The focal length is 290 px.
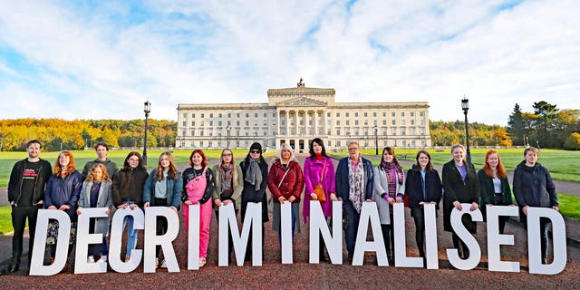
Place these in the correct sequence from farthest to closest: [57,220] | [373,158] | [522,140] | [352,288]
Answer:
[522,140] > [373,158] > [57,220] > [352,288]

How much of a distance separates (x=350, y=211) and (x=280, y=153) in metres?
1.54

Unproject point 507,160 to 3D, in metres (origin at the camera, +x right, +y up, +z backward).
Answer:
(20.67, -1.50, -27.09)

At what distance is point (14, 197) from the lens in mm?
4281

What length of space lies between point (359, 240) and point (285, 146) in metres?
1.95

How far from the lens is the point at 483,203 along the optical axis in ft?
15.6

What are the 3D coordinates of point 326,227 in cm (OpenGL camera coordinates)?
(60, -135, -466)

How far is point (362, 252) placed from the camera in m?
4.54

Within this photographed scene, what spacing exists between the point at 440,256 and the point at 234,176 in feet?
12.6

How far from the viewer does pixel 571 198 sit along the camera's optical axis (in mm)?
9172

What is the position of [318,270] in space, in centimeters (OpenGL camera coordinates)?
(44, -192, -436)

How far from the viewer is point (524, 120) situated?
230 feet

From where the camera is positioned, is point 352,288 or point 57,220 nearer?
point 352,288

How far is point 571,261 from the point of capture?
181 inches

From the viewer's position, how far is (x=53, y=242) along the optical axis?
14.4 ft

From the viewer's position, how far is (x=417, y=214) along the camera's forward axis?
4.67 meters

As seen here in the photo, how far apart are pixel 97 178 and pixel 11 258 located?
73.6 inches

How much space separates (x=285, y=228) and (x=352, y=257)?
1281 millimetres

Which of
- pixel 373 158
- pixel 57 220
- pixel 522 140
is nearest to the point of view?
pixel 57 220

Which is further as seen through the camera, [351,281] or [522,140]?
[522,140]

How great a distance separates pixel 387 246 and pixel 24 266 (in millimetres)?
5854

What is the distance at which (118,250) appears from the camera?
439 cm

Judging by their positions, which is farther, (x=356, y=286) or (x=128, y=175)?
(x=128, y=175)
